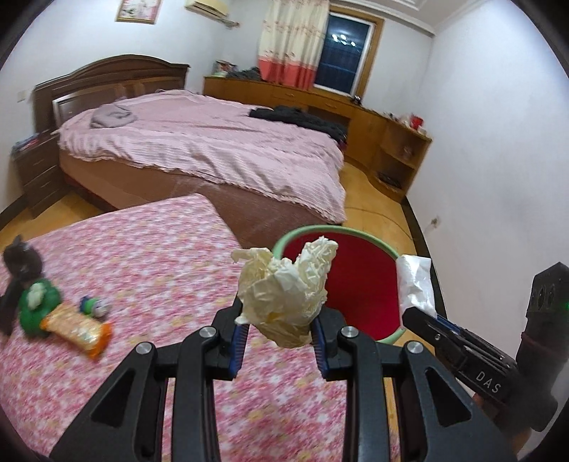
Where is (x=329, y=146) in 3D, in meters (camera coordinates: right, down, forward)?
(0.278, -0.519, 1.182)

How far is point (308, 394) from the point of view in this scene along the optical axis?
185mm

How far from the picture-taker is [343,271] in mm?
446

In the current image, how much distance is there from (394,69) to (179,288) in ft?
11.31

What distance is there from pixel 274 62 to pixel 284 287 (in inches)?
134.43

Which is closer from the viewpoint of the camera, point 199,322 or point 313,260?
point 313,260

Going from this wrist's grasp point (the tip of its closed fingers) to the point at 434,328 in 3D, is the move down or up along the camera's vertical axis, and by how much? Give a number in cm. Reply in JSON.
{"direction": "down", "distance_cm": 3.4}

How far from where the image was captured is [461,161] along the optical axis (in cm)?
111.6

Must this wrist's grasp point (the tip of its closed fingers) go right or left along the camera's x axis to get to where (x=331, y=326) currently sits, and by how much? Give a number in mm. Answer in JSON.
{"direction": "right", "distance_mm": 21}

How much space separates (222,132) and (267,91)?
82.36 inches

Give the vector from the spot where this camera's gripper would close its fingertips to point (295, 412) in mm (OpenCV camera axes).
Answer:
(14, 143, 36)

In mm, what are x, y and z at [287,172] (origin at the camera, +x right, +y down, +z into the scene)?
(17, -212, 726)

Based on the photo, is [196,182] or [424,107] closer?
[196,182]

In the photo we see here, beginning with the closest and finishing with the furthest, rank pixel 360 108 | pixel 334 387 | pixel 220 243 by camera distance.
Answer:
1. pixel 334 387
2. pixel 220 243
3. pixel 360 108

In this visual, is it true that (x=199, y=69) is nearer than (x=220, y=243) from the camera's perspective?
No

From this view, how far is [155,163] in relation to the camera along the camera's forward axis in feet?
2.44

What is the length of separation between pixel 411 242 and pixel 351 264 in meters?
1.48

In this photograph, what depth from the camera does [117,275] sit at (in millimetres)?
239

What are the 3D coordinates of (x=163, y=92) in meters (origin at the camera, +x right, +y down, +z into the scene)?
(-1.282, -1.543, 1.741)

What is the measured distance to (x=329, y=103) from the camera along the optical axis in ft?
7.97

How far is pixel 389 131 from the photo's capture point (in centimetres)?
205.4

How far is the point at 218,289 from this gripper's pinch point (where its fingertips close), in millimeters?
165

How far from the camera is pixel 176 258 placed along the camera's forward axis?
0.29m

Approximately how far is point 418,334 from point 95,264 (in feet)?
1.32

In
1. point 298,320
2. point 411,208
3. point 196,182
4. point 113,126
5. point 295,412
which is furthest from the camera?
point 411,208

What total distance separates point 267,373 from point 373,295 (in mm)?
293

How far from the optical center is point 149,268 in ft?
0.87
